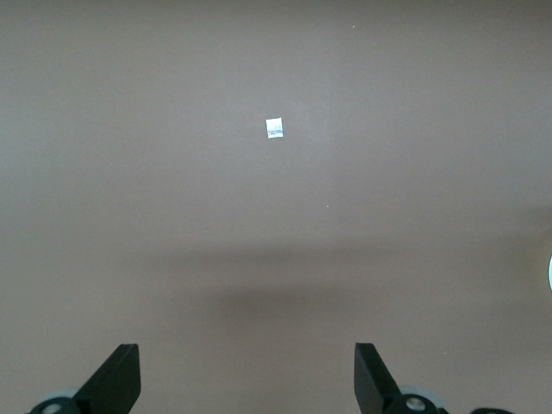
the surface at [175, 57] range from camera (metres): 0.565
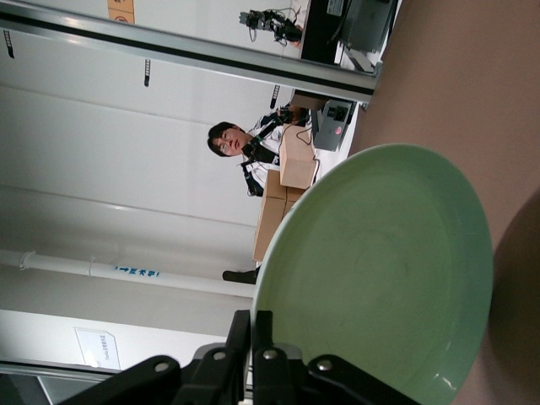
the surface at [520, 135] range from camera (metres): 0.224
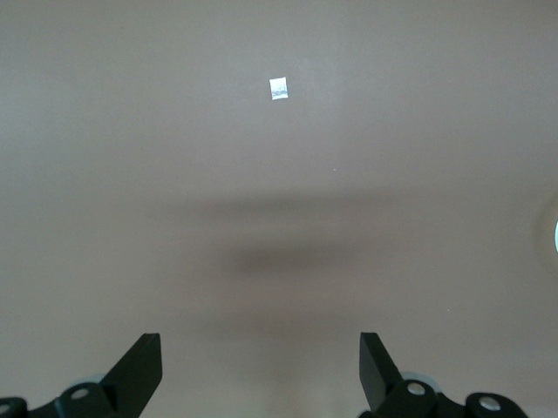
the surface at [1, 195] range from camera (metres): 0.552
